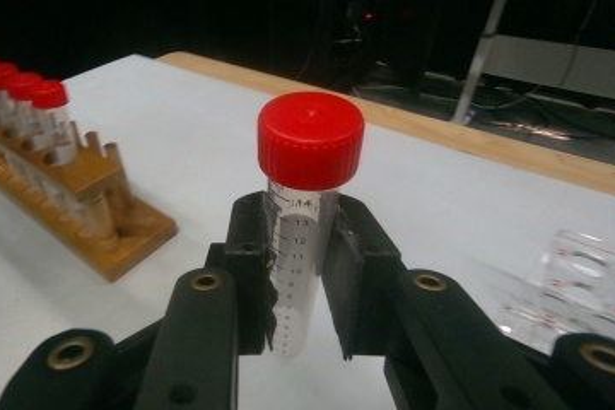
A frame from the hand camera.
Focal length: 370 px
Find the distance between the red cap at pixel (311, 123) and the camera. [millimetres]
The red cap at pixel (311, 123) sits 58 millimetres from the camera.
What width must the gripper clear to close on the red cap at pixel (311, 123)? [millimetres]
The breadth of the red cap at pixel (311, 123) is about 16 millimetres.
